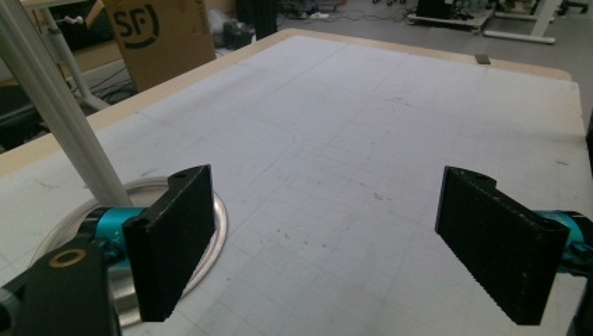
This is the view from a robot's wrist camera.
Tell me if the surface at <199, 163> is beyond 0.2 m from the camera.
yes
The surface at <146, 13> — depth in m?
1.649 m
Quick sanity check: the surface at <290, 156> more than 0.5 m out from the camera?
no
